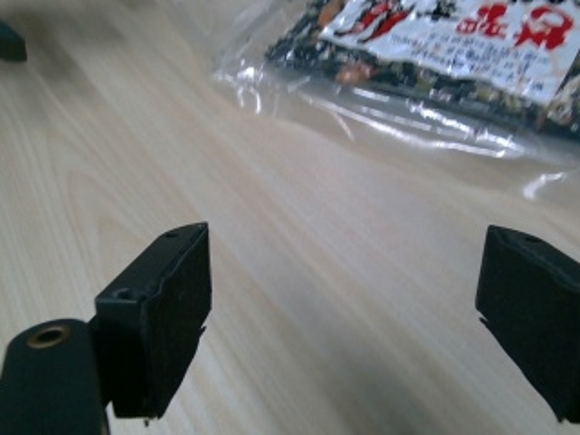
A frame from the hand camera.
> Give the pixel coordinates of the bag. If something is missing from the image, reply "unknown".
[466, 55]
